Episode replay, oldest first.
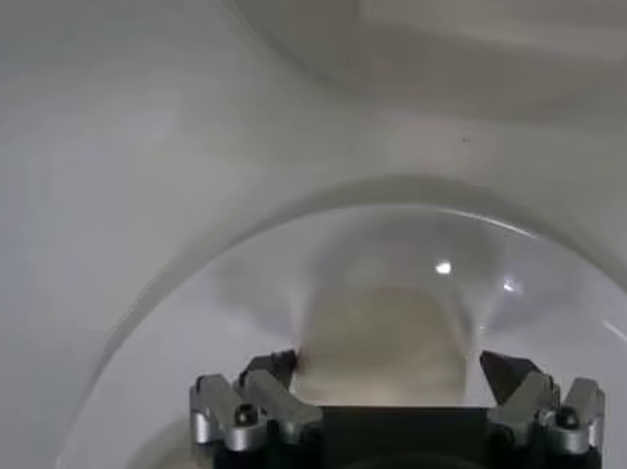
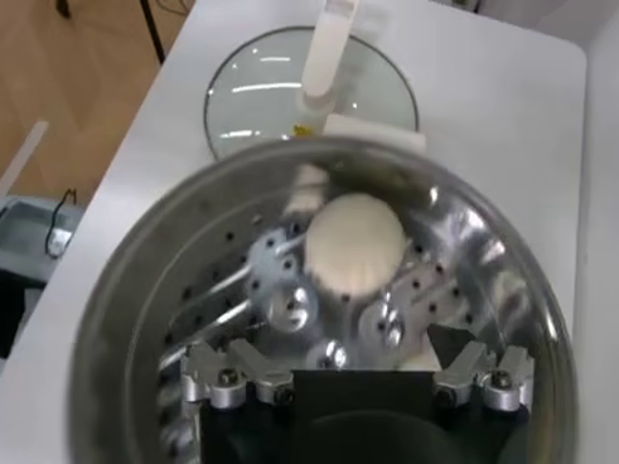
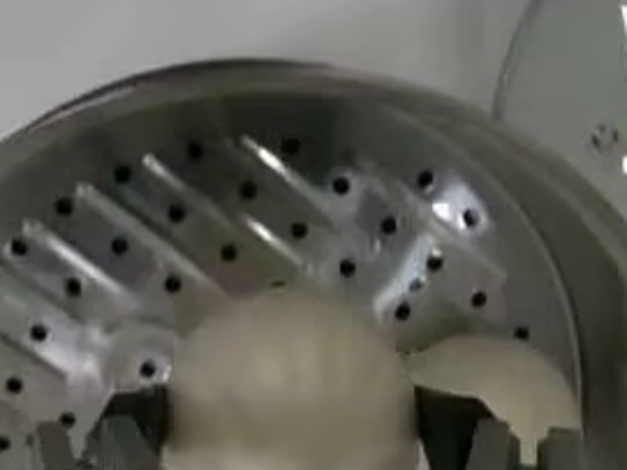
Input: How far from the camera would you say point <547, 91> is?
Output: Looks like 46.3 centimetres.
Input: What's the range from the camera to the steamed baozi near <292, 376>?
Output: Estimated at 21.9 centimetres.
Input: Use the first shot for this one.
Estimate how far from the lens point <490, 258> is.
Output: Somewhere near 23.4 centimetres.
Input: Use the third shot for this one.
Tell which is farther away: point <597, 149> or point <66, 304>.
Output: The farther one is point <597, 149>.
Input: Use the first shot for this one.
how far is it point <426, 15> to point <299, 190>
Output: ~12.9 centimetres
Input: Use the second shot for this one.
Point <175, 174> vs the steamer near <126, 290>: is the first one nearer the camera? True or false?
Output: False.
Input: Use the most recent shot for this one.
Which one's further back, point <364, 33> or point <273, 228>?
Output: point <364, 33>
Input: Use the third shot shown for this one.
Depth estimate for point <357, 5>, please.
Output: Approximately 42.9 centimetres.
